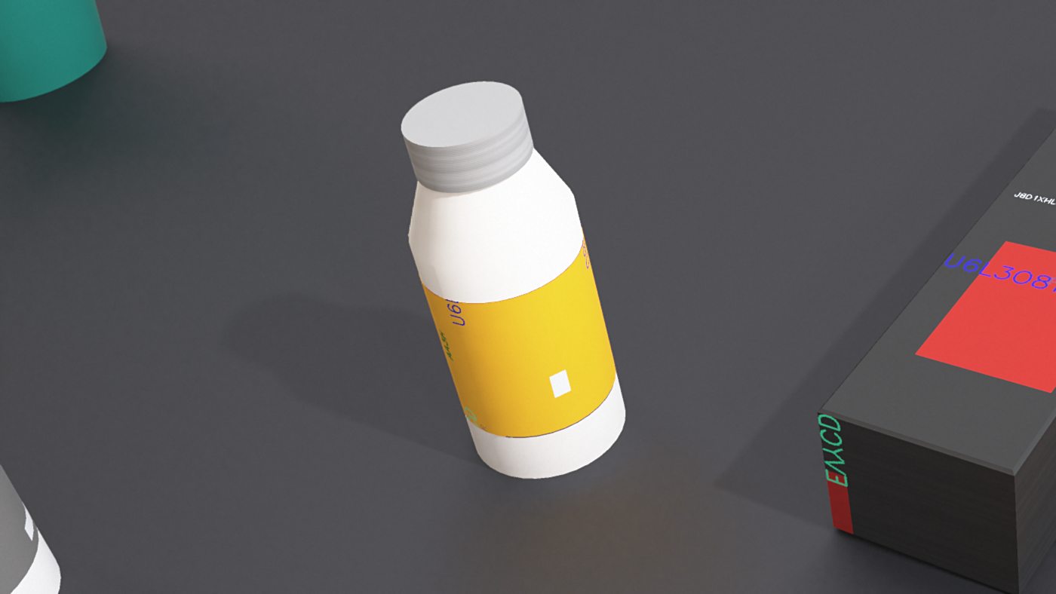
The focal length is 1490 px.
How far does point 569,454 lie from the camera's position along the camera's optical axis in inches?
15.62

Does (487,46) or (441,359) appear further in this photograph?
(487,46)

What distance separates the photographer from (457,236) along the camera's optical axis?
0.359 meters

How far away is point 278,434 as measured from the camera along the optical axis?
44.1 cm

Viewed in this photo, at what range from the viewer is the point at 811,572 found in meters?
0.354

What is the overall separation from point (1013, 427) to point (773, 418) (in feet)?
0.284

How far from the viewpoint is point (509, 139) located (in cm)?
35.2

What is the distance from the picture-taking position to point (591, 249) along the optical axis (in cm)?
48.2

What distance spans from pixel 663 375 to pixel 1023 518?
124 mm

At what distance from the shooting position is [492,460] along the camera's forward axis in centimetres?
40.5

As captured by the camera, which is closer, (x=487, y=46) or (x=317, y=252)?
(x=317, y=252)

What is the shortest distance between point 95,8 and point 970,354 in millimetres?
484

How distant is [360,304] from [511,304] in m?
0.130

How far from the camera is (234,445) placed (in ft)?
1.447

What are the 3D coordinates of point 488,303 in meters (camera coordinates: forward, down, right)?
(0.366, 0.002, -0.010)

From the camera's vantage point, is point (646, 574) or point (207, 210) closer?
point (646, 574)

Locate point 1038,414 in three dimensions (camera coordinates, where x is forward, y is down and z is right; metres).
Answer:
(0.324, 0.025, 0.111)
